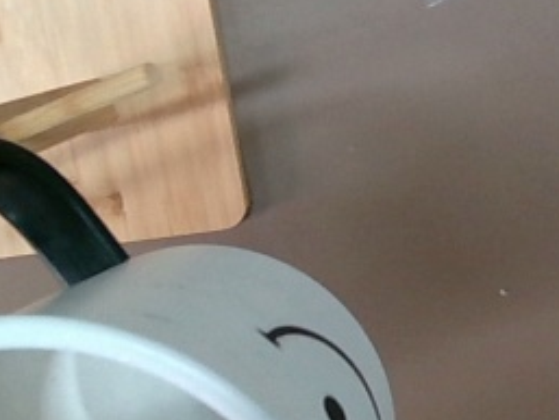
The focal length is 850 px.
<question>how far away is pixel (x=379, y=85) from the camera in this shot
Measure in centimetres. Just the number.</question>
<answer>47.7</answer>
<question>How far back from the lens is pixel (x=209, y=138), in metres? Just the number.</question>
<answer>0.490</answer>
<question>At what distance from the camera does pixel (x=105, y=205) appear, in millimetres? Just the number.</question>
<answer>510</answer>
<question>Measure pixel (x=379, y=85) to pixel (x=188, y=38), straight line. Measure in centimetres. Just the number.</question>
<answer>10.9</answer>
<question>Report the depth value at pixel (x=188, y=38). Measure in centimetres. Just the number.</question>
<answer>47.7</answer>
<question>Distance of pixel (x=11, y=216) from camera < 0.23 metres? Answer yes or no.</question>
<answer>yes</answer>
